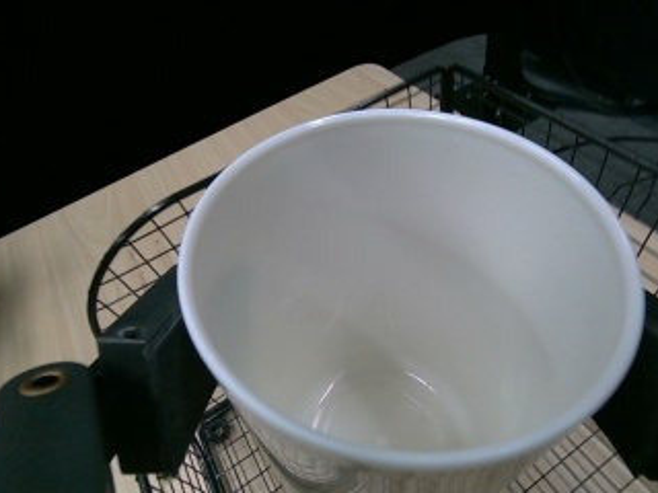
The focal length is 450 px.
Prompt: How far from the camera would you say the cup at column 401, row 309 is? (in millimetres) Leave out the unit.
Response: 112

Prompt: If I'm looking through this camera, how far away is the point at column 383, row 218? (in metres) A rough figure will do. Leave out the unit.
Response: 0.09

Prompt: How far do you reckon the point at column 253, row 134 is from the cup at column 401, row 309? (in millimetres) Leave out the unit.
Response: 414

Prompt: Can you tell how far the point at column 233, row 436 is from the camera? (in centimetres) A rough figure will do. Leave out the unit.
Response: 28

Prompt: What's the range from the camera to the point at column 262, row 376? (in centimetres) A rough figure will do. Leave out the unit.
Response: 9

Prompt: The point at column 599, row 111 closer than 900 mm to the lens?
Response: No

